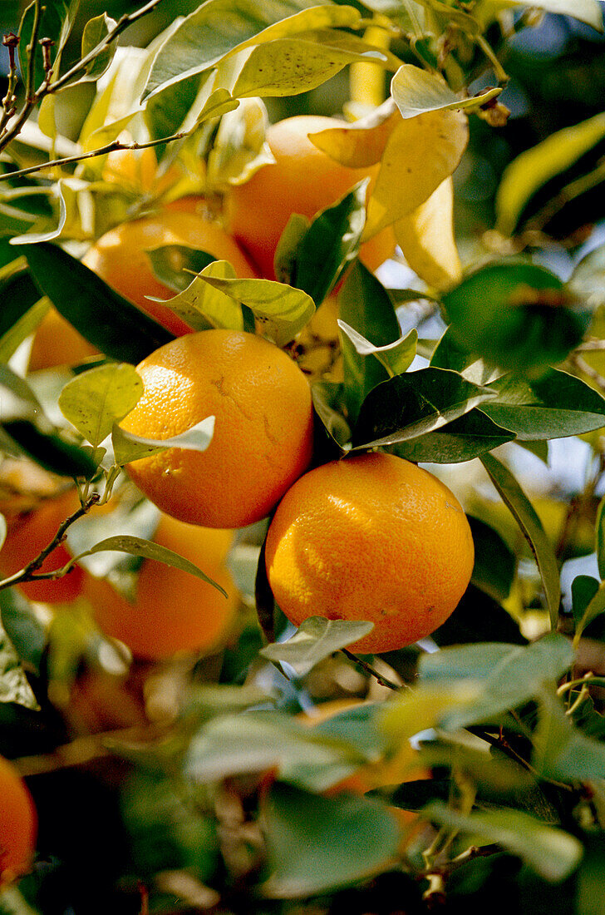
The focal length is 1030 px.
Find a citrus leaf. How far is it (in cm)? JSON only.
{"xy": [528, 530], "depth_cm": 42.1}
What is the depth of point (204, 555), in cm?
52.6
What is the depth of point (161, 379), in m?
0.393
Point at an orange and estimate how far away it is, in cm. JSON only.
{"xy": [371, 548], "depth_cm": 36.9}
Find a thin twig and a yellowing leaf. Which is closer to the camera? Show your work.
Thin twig: at (372, 670), depth ≈ 37.5 cm
Yellowing leaf: at (415, 165), depth ≈ 44.3 cm
Depths: 37.5 < 44.3
Closer to the camera: thin twig
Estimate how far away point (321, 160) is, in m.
0.465
